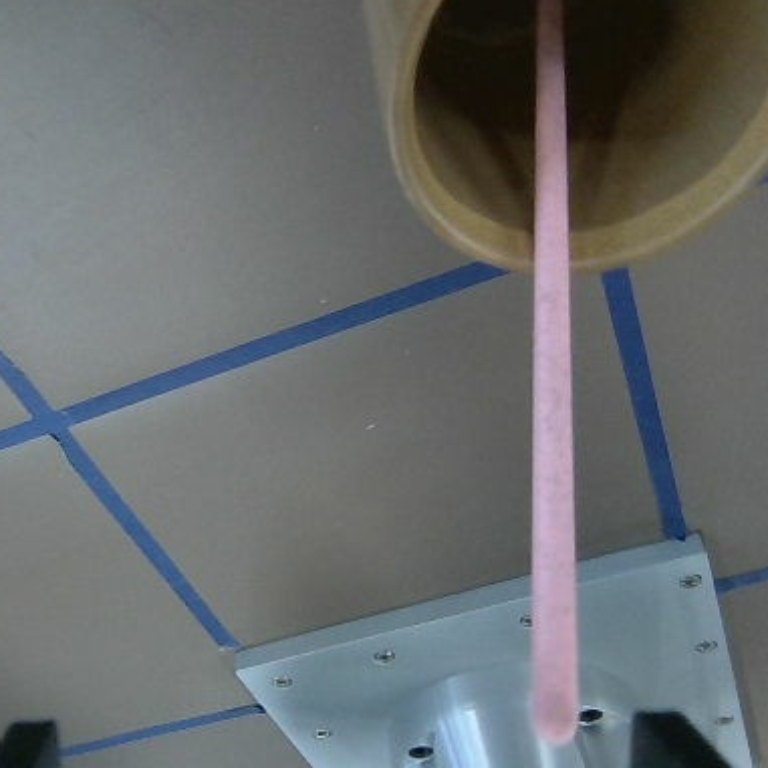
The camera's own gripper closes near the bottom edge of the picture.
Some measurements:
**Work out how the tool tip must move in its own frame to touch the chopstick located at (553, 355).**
Right 42 mm, then up 63 mm, then forward 24 mm

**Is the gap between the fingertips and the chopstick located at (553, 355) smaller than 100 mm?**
Yes

